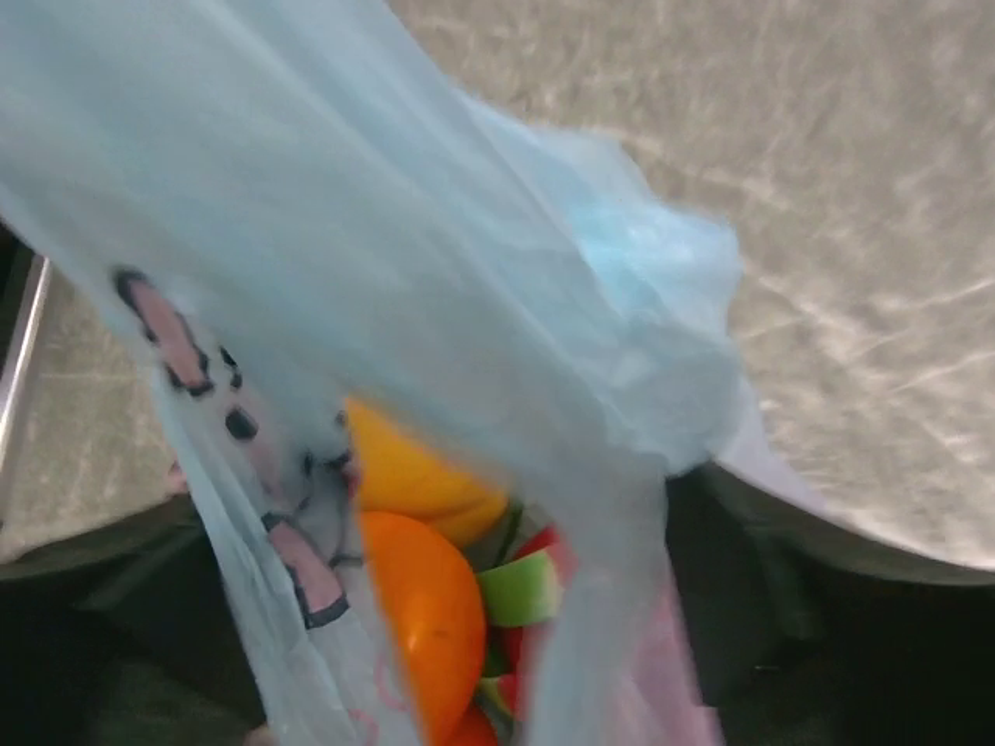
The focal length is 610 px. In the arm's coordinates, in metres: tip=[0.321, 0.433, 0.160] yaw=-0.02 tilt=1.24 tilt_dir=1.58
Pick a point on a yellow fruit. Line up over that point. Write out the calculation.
Yellow fruit: at (408, 471)
Where the gripper would land: (518, 513)
Offset right in the picture ≈ -0.035 m
Offset up in the picture ≈ 0.007 m
Picture right, in the arm's axes = (cos(yaw), sin(yaw)) = (cos(-0.02), sin(-0.02)) = (1.000, -0.020)
Picture up, in the arm's axes = (-sin(yaw), cos(yaw)) = (0.020, 1.000)
Move = offset right × picture right + offset up × picture up = -0.035 × (1.000, -0.020) + 0.007 × (0.020, 1.000) = (-0.035, 0.008) m
Target = tip + move = (0.321, 0.433) + (-0.035, 0.008) = (0.286, 0.441) m
Length of the move = √((-0.035)² + 0.008²) = 0.036 m
Lined up to begin with (within 0.02 m)? 0.036 ≥ 0.02, so no
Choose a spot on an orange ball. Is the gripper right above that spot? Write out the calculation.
Orange ball: at (423, 608)
Where the gripper would land: (518, 513)
Offset right in the picture ≈ -0.023 m
Offset up in the picture ≈ -0.037 m
Picture right, in the arm's axes = (cos(yaw), sin(yaw)) = (cos(-0.02), sin(-0.02)) = (1.000, -0.020)
Picture up, in the arm's axes = (-sin(yaw), cos(yaw)) = (0.020, 1.000)
Move = offset right × picture right + offset up × picture up = -0.023 × (1.000, -0.020) + (-0.037) × (0.020, 1.000) = (-0.024, -0.037) m
Target = tip + move = (0.321, 0.433) + (-0.024, -0.037) = (0.297, 0.396) m
Length of the move = √((-0.024)² + (-0.037)²) = 0.044 m
Lined up (within 0.02 m)? 0.044 ≥ 0.02, so no
